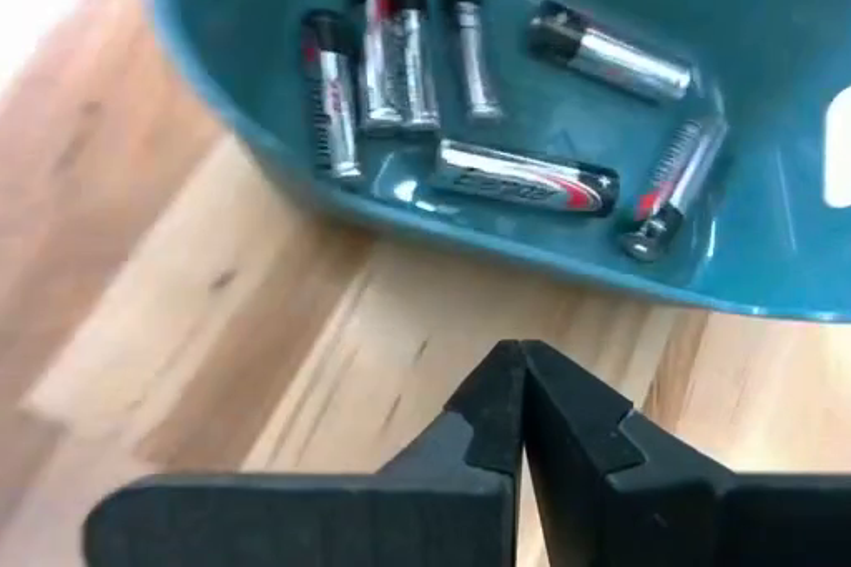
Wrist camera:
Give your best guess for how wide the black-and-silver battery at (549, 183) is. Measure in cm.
Looks like 1.2 centimetres.
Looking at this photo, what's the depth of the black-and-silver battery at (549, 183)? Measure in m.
Looks like 0.140 metres.
